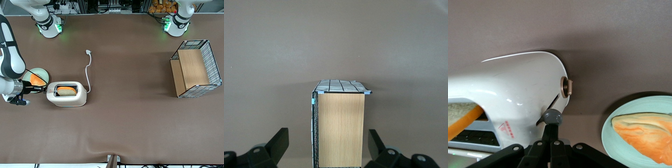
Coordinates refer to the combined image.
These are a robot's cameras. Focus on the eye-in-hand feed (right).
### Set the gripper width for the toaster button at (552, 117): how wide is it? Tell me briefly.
Maybe 2.4 centimetres.

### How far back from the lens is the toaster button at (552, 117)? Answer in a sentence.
It's 15.3 centimetres away.

